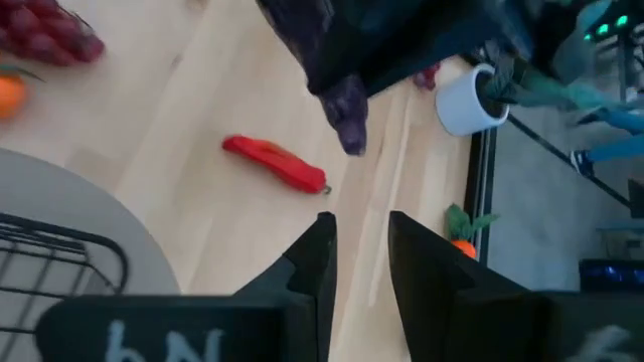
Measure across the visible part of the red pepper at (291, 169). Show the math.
Actual span ~ 12.5 cm
Edge pixels: (230, 136), (325, 188)
Span in the image = sqrt((325 - 230)**2 + (188 - 136)**2) = 108 px
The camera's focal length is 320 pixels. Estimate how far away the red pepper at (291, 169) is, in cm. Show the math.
Distance = focal length * actual span / span in the image = 320 * 12.5 / 108 = 37.0 cm
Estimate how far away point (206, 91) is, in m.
0.367
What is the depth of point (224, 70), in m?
0.383
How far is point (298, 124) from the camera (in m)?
0.420
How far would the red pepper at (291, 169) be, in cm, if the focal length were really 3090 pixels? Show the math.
Distance = focal length * actual span / span in the image = 3090 * 12.5 / 108 = 357.6 cm
